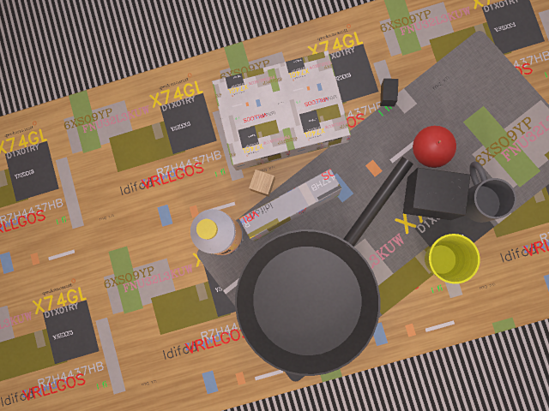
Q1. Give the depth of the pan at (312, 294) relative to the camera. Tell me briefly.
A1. Around 1.006 metres.

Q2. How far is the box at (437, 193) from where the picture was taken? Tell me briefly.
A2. Around 0.919 metres.

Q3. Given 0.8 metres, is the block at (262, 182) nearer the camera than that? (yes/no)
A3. No

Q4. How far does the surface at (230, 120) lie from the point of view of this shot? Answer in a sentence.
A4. That's 0.990 metres.

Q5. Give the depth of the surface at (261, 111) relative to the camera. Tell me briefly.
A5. 0.989 metres from the camera.

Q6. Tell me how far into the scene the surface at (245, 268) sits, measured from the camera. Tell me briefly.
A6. Close to 0.978 metres.

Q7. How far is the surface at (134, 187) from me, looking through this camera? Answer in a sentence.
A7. The camera is 1.049 metres from the surface at (134, 187).

